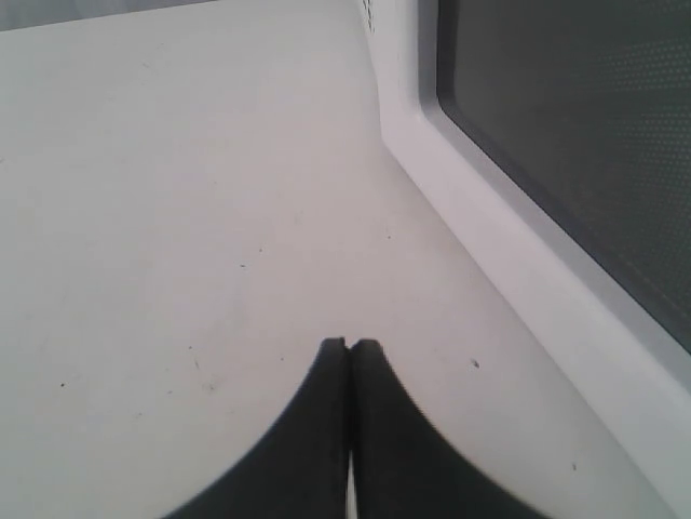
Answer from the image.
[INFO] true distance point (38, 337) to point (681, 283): 309 mm.
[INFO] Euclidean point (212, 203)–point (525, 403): 239 mm.
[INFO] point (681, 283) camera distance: 169 mm.
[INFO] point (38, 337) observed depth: 300 mm.
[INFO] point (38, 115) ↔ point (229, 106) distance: 178 mm.
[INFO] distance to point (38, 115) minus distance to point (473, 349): 220 mm.
